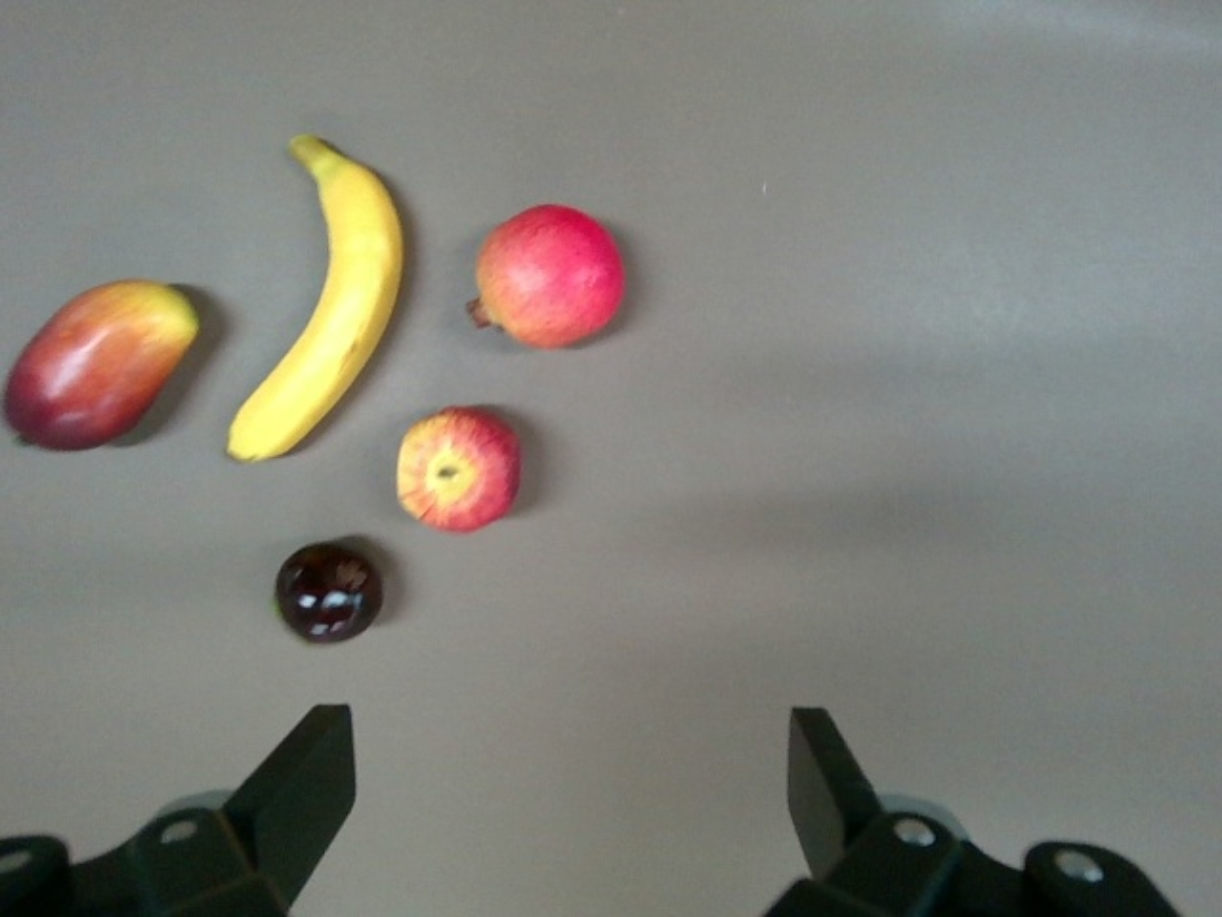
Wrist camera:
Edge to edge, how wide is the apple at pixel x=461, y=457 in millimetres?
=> 64
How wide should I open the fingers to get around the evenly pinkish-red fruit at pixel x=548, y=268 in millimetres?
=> 77
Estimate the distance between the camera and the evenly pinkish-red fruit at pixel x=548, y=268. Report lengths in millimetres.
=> 372
